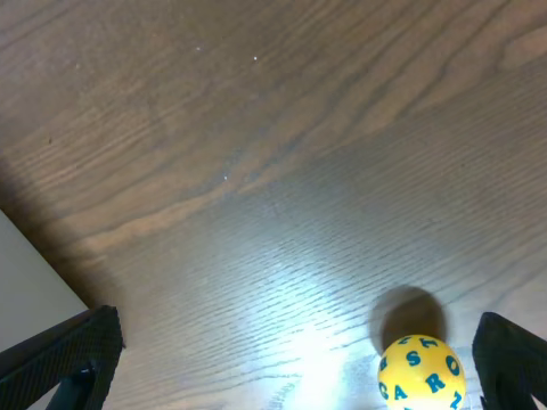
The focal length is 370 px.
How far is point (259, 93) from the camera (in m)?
0.290
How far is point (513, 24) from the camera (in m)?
0.256
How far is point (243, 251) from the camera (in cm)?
32.4
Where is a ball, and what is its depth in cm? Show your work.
Position in the image: (423, 383)
Edges: (378, 372), (463, 372)
Span in the image = 463 - 378 = 85 px
Physical span: about 6.2 cm
Depth = focal length * physical span / span in the image = 370 * 6.2 / 85 = 27.0 cm
